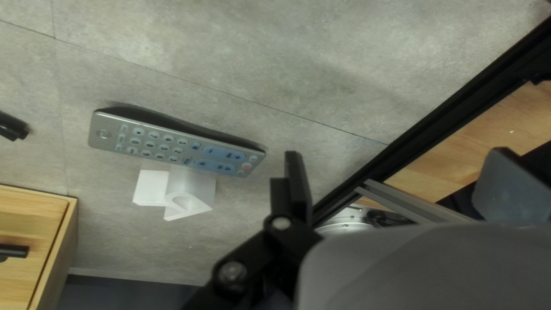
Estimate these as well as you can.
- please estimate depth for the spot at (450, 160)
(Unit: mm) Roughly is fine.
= 361
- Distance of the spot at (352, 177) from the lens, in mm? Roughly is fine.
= 377
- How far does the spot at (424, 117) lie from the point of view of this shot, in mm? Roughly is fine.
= 299
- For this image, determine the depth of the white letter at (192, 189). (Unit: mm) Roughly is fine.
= 329
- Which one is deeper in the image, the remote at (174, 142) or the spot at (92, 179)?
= spot at (92, 179)
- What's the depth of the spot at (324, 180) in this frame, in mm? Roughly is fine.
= 386
